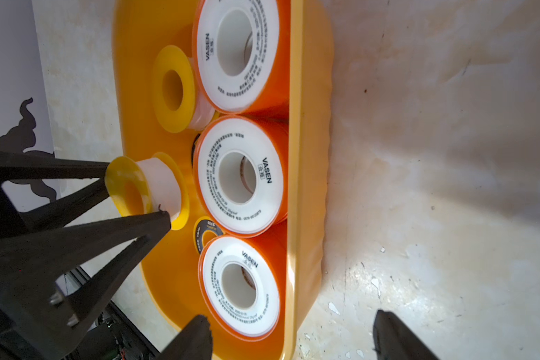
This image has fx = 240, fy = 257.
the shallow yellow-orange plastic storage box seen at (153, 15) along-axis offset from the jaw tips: 14.9 centimetres.
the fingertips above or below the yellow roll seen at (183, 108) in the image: Below.
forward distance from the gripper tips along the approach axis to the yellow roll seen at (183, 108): 12.2 centimetres.
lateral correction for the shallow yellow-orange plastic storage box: 10.7 centimetres left.
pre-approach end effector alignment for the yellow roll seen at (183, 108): 8.5 centimetres left / 6.1 centimetres up.
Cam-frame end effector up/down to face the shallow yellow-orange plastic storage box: Up.
